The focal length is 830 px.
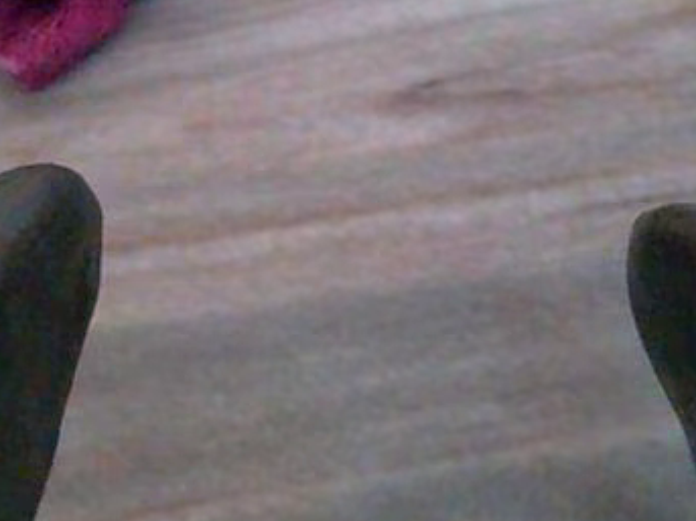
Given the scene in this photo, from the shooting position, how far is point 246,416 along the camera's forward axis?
0.13 m

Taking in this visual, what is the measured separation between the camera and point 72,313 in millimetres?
90

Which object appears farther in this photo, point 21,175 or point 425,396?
point 425,396

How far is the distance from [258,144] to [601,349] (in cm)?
8.5

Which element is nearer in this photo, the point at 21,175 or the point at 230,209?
the point at 21,175

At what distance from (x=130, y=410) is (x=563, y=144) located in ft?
0.32

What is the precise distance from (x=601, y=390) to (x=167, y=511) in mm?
67

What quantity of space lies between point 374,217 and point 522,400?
0.157ft

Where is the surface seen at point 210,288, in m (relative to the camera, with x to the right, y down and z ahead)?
(-0.025, 0.005, 0.152)

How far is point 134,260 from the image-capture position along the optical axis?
0.521 feet

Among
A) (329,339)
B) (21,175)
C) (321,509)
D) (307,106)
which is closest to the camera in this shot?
(21,175)

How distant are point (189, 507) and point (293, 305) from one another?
1.54 inches

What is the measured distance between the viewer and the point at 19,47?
20.4cm

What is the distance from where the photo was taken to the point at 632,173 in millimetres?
161

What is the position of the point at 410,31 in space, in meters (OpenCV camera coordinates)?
(0.016, -0.058, 0.206)

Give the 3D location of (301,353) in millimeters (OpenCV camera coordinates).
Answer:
(-8, 15, 139)

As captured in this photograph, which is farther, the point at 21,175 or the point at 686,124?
the point at 686,124

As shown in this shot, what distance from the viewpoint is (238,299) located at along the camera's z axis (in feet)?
0.49

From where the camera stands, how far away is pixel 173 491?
0.12 m

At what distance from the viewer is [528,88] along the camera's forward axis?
0.603 feet

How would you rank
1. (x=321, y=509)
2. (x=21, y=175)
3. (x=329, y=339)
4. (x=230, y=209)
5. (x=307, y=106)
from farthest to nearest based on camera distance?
(x=307, y=106)
(x=230, y=209)
(x=329, y=339)
(x=321, y=509)
(x=21, y=175)

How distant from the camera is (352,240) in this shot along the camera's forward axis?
0.16 meters

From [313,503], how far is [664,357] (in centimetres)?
5.3
